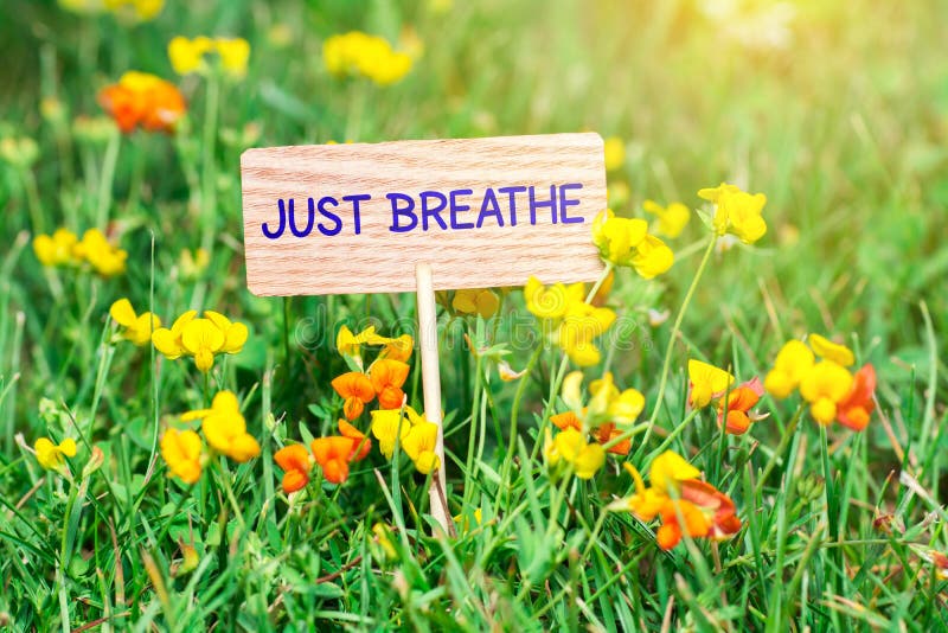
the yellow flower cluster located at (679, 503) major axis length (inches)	1.1
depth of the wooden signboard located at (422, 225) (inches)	13.8
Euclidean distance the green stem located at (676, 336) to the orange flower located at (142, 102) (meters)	0.238
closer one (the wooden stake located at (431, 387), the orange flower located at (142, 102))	wooden stake
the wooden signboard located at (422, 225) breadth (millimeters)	89
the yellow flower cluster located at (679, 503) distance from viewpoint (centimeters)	30.1
